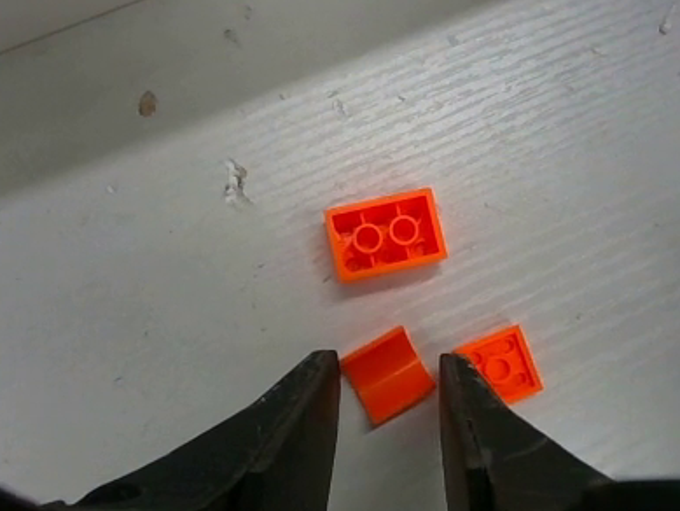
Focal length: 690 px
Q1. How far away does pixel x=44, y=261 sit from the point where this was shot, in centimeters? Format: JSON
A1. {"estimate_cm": 15.8}

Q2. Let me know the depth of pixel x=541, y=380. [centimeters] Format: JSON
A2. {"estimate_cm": 15.3}

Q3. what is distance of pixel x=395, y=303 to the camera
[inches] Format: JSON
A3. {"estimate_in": 6.1}

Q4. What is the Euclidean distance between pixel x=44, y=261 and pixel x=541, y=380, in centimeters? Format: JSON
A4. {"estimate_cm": 11.4}

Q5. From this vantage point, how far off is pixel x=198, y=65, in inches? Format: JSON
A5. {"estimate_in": 6.4}

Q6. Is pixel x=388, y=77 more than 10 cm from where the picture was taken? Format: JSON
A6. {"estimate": true}

